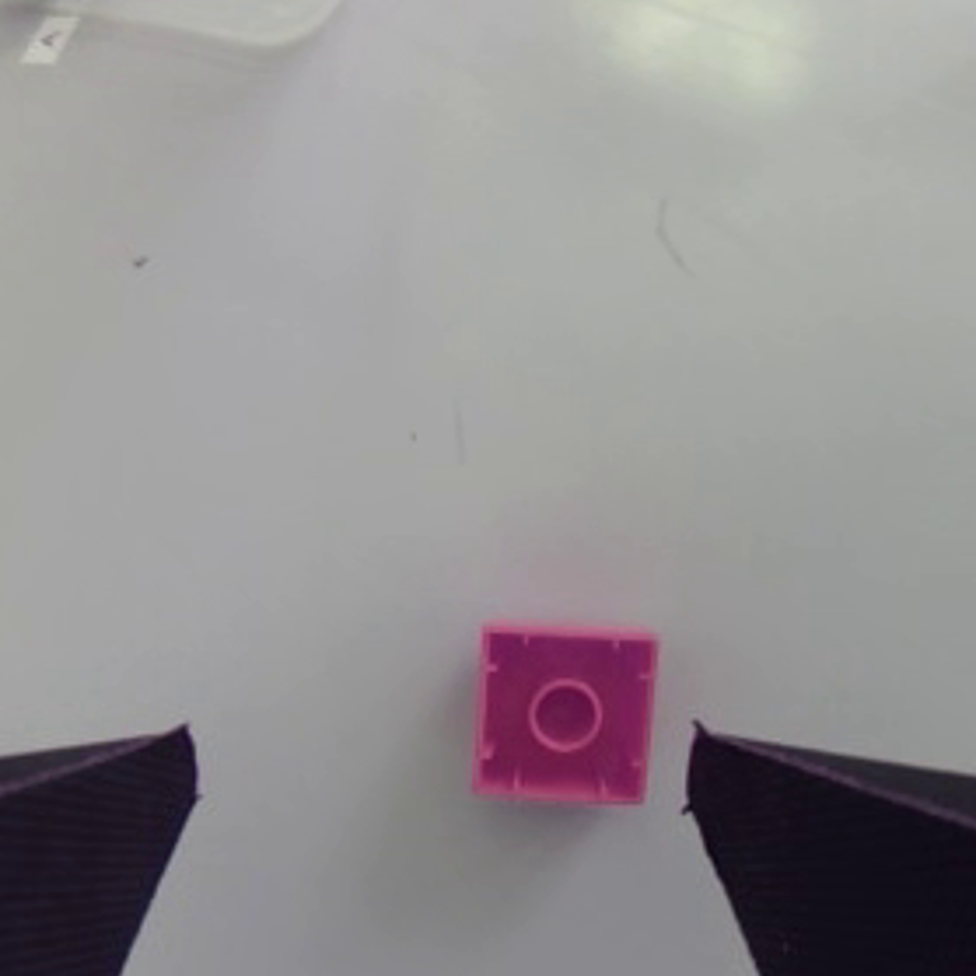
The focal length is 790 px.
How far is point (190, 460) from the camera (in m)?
0.171
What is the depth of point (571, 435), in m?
0.160
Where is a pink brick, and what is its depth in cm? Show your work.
Position in the image: (568, 676)
Edge pixels: (481, 709), (652, 719)
Span in the image = sqrt((652 - 481)**2 + (719 - 709)**2) = 171 px
Physical span ~ 3.1 cm
Depth = focal length * physical span / span in the image = 790 * 3.1 / 171 = 14.3 cm
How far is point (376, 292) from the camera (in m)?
0.166
